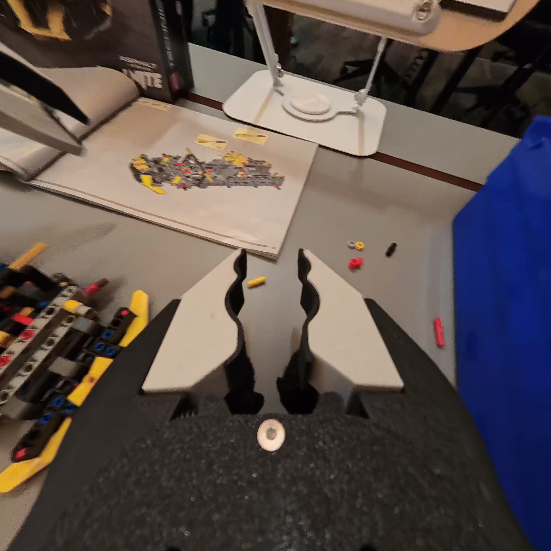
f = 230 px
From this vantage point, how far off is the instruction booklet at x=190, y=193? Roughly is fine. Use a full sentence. From the lens, the instruction booklet at x=190, y=193 is about 24 cm away.
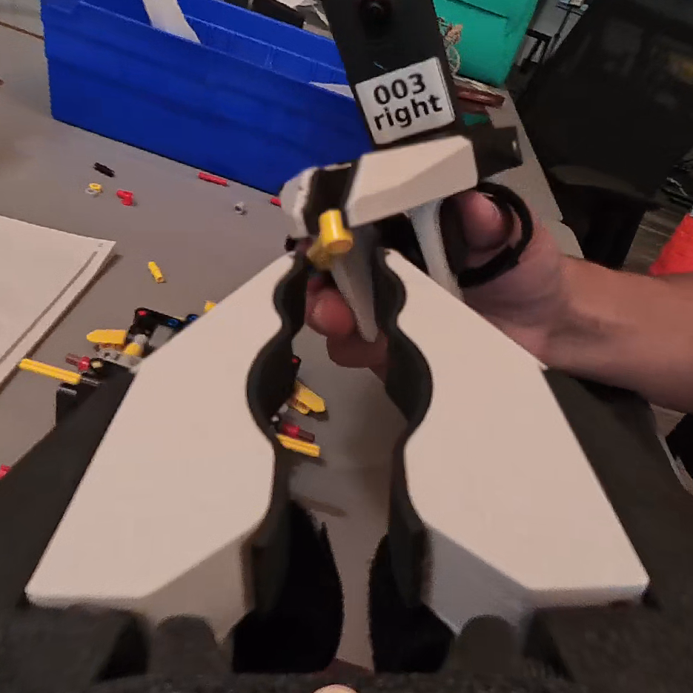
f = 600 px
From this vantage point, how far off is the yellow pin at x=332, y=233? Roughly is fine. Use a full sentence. From the lens, the yellow pin at x=332, y=233 is about 13 cm away.
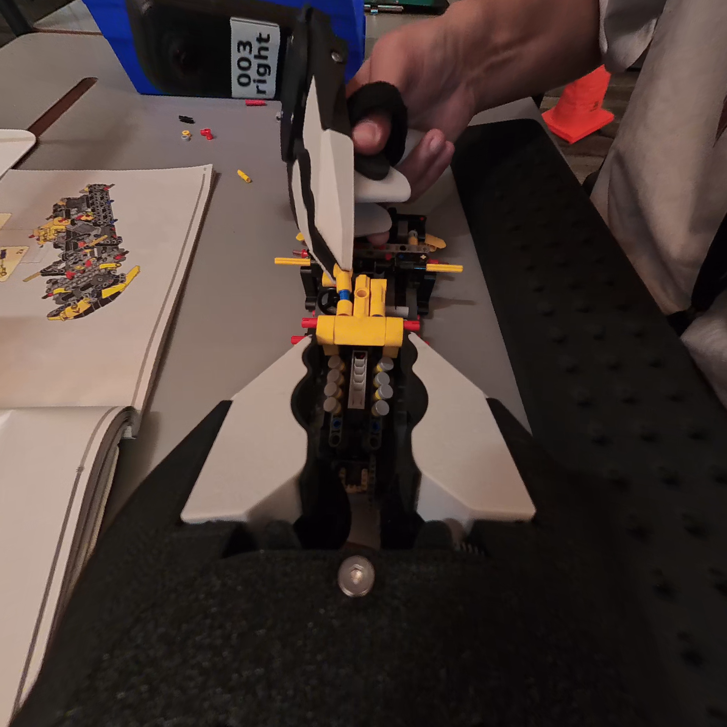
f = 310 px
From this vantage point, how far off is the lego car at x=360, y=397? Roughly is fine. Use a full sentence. From the lens, the lego car at x=360, y=397 is about 15 cm away.
